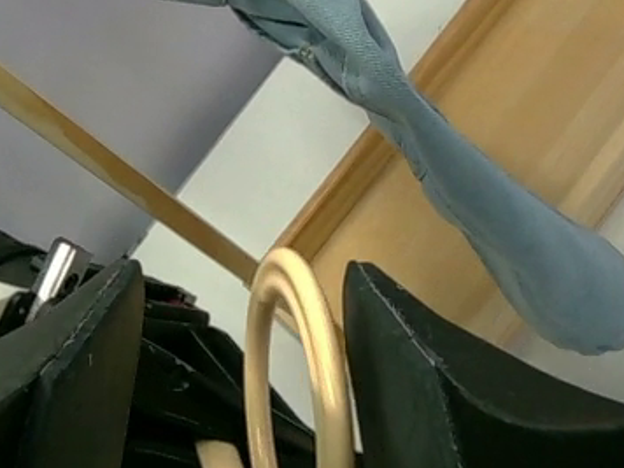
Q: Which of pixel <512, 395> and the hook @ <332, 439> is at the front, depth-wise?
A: Pixel <512, 395>
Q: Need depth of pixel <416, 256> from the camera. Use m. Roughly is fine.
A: 0.69 metres
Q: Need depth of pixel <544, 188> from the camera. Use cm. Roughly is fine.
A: 66 centimetres
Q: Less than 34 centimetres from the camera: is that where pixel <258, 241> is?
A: No
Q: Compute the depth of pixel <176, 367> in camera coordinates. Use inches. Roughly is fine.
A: 9 inches
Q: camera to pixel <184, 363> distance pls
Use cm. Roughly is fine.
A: 25 centimetres
